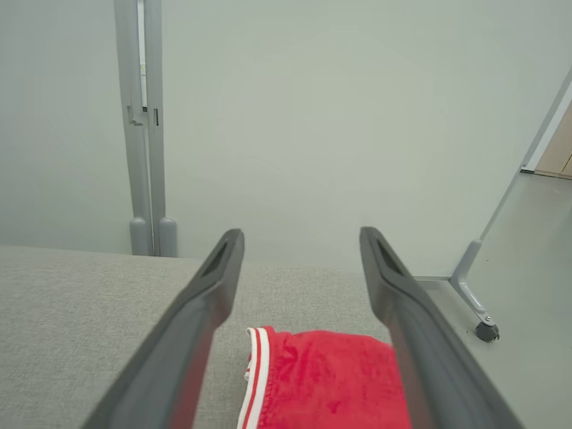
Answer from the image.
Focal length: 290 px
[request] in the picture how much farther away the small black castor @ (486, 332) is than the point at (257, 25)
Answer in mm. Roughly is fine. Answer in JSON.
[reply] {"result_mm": 475}
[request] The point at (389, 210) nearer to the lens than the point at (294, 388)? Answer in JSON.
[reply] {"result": false}
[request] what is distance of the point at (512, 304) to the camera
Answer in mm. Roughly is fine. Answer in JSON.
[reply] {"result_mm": 1095}
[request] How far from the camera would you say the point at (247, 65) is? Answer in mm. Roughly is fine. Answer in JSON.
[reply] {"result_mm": 519}
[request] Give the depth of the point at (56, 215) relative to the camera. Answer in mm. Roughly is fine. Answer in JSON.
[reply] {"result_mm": 619}
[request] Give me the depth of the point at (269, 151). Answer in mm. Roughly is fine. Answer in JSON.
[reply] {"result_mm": 615}
